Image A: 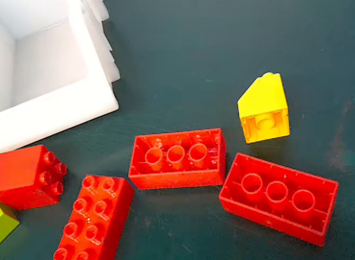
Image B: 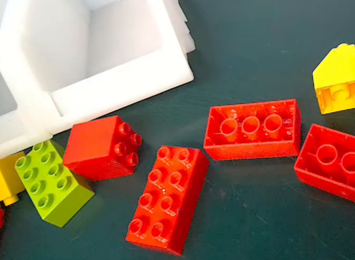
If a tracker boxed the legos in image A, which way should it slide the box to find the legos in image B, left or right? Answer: right
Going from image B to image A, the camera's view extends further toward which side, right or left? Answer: right
